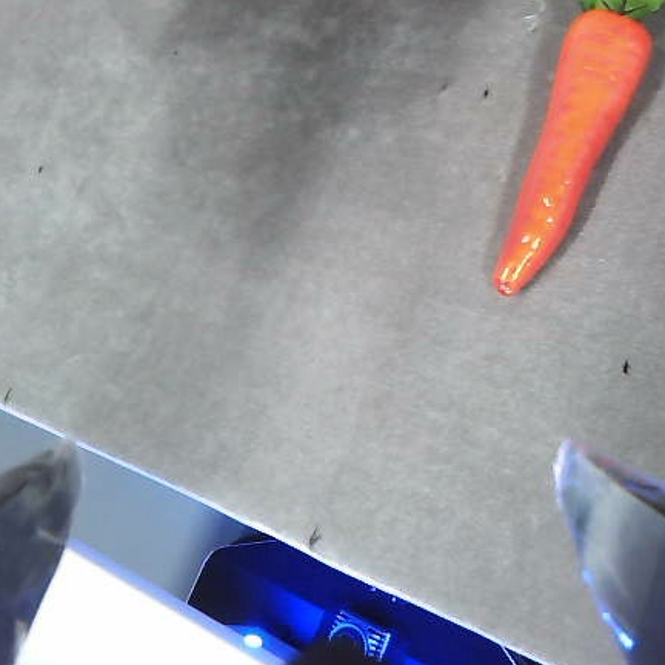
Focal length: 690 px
how far to the carrot @ (573, 128) from gripper tips in each direction 0.114 m right; 0.042 m up; 0.215 m forward
